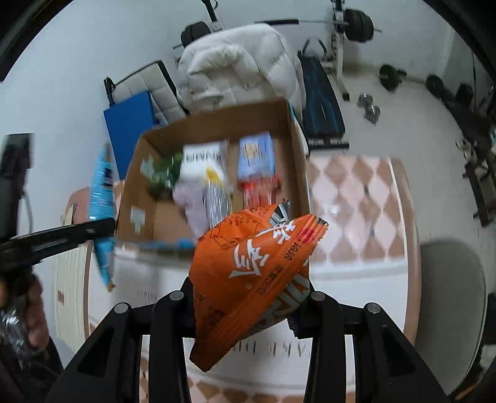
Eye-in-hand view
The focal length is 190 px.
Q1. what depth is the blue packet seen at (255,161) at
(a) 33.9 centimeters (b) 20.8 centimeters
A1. a

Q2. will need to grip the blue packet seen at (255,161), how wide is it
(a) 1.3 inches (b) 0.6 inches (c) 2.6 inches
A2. c

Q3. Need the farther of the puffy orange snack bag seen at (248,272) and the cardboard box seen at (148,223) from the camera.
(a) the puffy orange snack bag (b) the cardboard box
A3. b

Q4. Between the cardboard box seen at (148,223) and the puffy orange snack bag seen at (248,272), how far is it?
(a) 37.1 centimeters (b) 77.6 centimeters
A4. a

